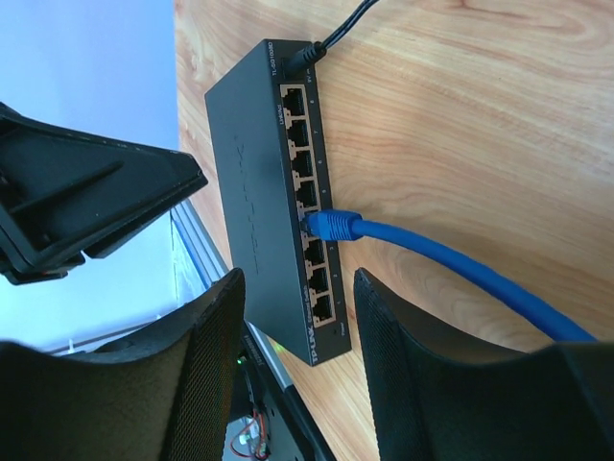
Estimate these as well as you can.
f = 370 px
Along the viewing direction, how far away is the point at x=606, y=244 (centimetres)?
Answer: 8.9 centimetres
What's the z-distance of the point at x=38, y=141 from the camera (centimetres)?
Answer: 16.7 centimetres
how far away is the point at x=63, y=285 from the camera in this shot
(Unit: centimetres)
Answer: 54.5 centimetres
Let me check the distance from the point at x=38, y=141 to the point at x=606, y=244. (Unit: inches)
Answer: 8.4 inches
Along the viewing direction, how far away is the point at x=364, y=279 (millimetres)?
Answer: 128 millimetres
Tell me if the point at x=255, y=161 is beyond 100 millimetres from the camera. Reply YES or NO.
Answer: YES
